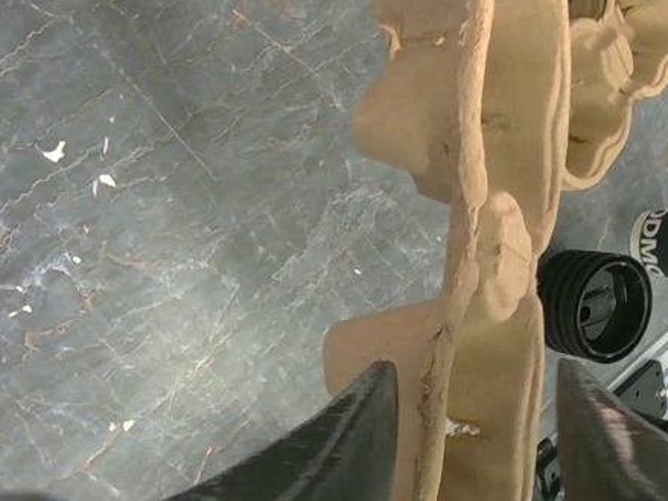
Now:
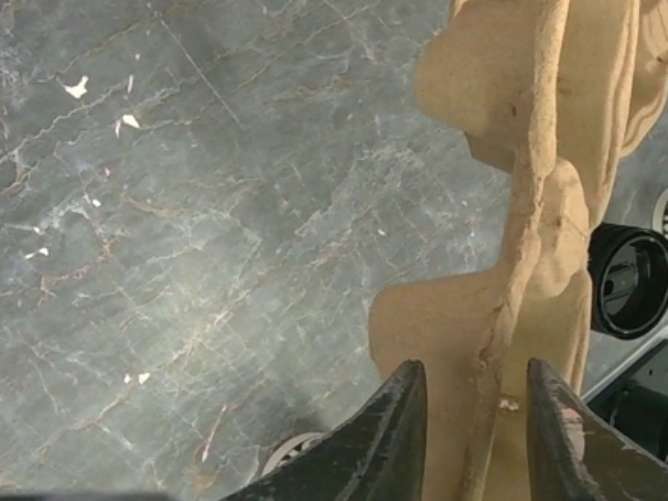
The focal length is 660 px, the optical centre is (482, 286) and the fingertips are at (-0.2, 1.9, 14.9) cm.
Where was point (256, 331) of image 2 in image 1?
[237, 374]
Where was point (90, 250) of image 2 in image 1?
[72, 305]
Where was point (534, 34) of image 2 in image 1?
[457, 76]
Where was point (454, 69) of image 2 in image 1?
[389, 112]
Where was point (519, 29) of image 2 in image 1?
[446, 73]
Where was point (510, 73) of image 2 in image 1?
[440, 114]
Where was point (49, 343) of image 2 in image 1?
[34, 396]
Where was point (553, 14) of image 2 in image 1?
[472, 57]
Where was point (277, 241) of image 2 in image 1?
[255, 286]
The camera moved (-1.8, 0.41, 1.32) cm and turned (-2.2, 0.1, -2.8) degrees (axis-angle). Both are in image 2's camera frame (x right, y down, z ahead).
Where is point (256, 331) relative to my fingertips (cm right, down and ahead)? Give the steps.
Match in image 1: (237, 374)
Lens distortion: small
With the camera's turn undone = (237, 374) rotated by (2.2, -0.1, 2.8) degrees = (233, 336)
Shift in x = 233 - 256 = -23 px
Pixels from centre = 233 - 482 = -249 px
Depth = (focal length * move right - pixels from centre * move ahead) / shift = (660 * (-1.8) - (-249) * 1.32) / (-23) = (-1188 - (-328.68)) / (-23) = -859.32 / (-23) = 37.4 cm
Right of the camera = (x - centre x) * depth / focal length = (256 - 482) * 37.4 / 660 = -12.8 cm
Down from the camera = (y - centre y) * depth / focal length = (331 - 286) * 37.4 / 660 = 2.5 cm
From the fingertips = (right, down, depth) - fingertips = (-12.8, 2.5, 37.4) - (-0.2, 1.9, 14.9) = (-12.6, 0.6, 22.5) cm
Between the fingers? no
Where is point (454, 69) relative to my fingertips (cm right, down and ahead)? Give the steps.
Match in image 1: (389, 112)
Lens distortion: small
With the camera's turn undone = (389, 112) rotated by (2.2, -0.1, 2.8) degrees = (396, 80)
Shift in x = 396 - 454 = -58 px
Pixels from centre = 396 - 482 = -86 px
Depth = (focal length * move right - pixels from centre * move ahead) / shift = (660 * (-1.8) - (-86) * 1.32) / (-58) = (-1188 - (-113.52)) / (-58) = -1074.48 / (-58) = 18.5 cm
Right of the camera = (x - centre x) * depth / focal length = (454 - 482) * 18.5 / 660 = -0.8 cm
Down from the camera = (y - centre y) * depth / focal length = (69 - 286) * 18.5 / 660 = -6.1 cm
From the fingertips = (right, down, depth) - fingertips = (-0.8, -6.1, 18.5) - (-0.2, 1.9, 14.9) = (-0.6, -8.0, 3.6) cm
Between the fingers? no
